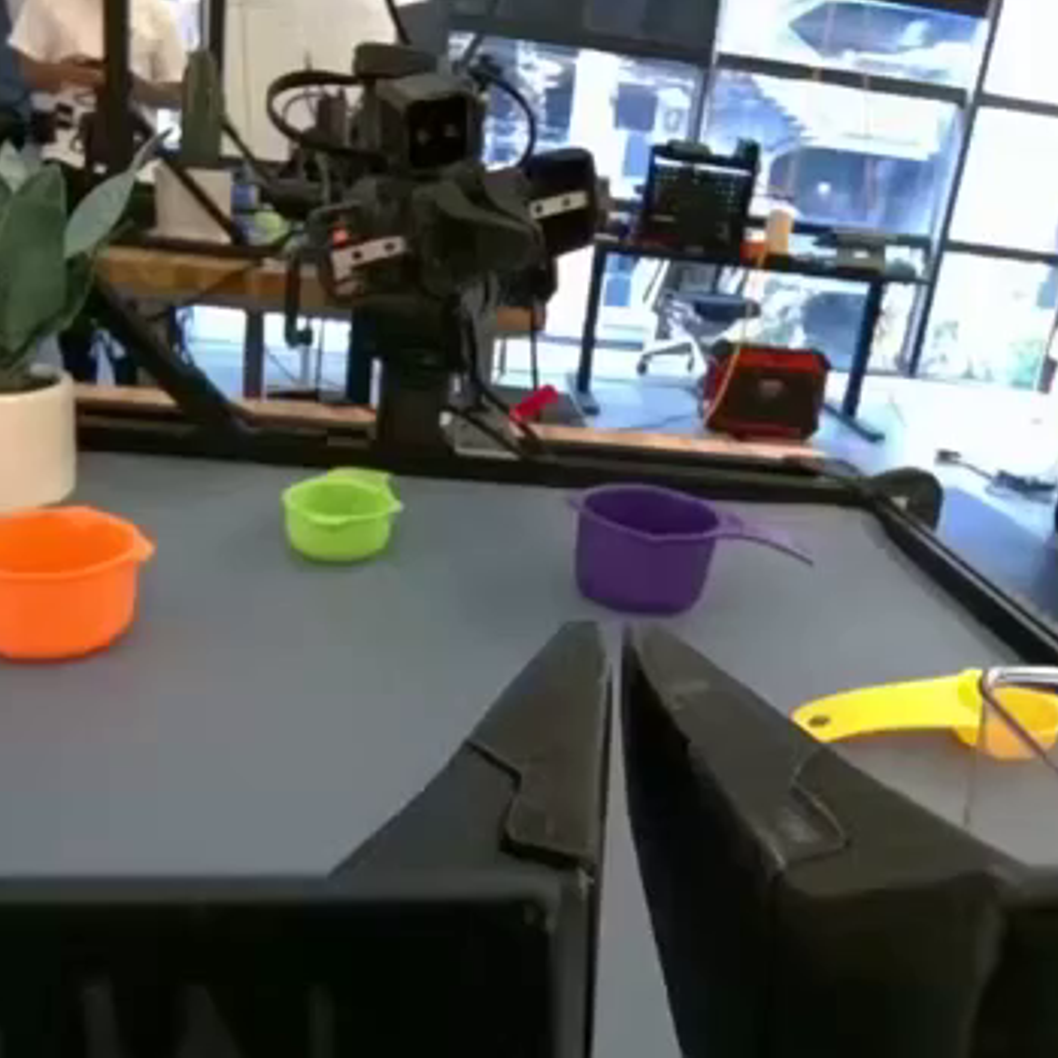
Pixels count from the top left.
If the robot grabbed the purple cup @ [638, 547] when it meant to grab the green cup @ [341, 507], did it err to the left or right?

right

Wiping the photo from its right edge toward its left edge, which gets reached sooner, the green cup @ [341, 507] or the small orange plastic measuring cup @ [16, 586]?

the green cup

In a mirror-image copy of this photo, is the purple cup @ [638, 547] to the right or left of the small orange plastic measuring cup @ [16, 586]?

left

